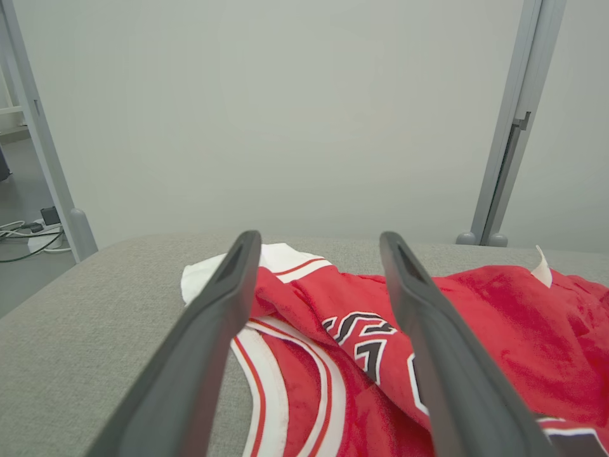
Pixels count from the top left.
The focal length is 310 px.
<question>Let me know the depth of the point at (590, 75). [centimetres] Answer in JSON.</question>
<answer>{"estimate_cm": 48.5}</answer>
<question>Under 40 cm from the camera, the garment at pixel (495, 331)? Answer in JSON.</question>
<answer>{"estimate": true}</answer>
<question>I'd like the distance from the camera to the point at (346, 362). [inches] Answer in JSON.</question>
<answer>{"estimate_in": 8.6}</answer>
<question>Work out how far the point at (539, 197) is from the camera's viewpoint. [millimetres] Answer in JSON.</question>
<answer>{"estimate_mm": 600}</answer>
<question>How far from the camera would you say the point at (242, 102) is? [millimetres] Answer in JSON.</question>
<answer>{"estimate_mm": 619}</answer>
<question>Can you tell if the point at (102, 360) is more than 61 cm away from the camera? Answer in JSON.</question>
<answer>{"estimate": false}</answer>
